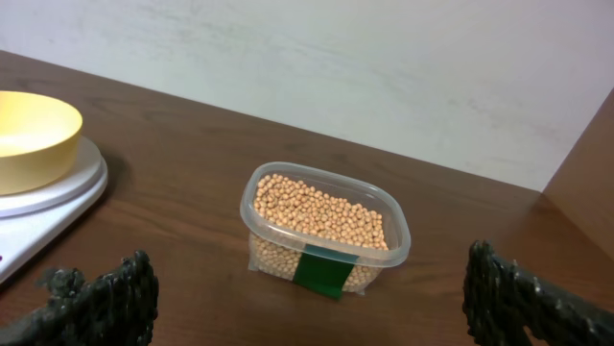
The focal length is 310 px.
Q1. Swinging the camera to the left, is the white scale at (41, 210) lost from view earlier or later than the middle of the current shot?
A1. Later

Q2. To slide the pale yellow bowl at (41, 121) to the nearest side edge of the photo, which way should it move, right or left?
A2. Left

